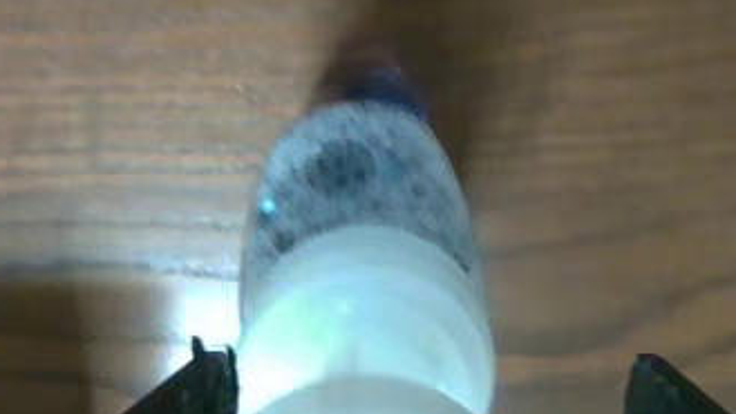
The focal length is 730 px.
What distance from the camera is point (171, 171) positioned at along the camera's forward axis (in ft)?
0.776

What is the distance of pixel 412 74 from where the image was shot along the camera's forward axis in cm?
22.8

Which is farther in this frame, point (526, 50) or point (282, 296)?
point (526, 50)

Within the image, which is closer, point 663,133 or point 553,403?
point 663,133

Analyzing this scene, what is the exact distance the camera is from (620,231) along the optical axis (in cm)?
23.8

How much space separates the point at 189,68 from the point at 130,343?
0.093m

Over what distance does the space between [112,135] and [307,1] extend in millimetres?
74

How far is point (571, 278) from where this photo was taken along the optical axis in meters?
0.243

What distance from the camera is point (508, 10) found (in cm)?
22.2

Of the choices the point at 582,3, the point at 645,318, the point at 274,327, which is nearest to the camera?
the point at 274,327

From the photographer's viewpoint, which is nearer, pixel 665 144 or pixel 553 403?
pixel 665 144

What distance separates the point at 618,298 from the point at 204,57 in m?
0.157

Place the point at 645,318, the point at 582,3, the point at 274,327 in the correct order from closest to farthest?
the point at 274,327 → the point at 582,3 → the point at 645,318

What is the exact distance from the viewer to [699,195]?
0.771 ft

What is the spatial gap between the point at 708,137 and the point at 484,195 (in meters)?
0.077

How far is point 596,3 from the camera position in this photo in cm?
22.1

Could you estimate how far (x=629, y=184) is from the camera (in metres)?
0.235

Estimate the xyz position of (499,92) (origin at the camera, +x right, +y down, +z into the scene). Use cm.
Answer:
(4.3, -3.7, 22.8)

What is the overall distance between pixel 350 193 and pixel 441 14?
116 millimetres

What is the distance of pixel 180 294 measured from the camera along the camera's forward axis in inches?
9.68

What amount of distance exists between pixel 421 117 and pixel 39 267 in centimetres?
13.2

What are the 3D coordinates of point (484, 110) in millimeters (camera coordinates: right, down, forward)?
(38, -31, 230)

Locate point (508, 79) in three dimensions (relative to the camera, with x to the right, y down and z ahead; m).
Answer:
(0.045, -0.041, 0.227)
